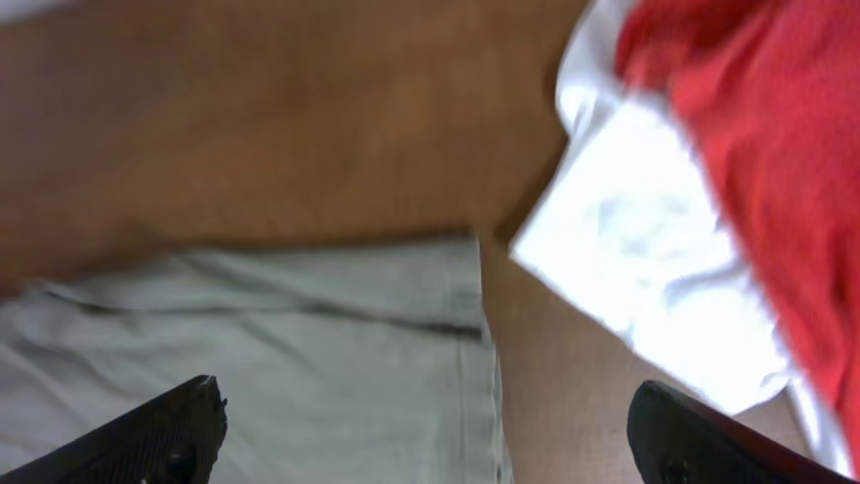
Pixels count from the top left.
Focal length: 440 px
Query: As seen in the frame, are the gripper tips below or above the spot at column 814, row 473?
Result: above
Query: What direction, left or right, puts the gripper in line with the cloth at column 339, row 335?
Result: left
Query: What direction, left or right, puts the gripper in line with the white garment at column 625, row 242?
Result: right
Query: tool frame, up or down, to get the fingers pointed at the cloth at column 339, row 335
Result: down
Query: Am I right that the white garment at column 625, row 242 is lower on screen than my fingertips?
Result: no
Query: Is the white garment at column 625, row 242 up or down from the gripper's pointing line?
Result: down
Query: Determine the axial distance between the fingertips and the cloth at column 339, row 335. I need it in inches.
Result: 5.4 in
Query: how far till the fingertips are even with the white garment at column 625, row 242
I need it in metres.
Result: 0.130 m
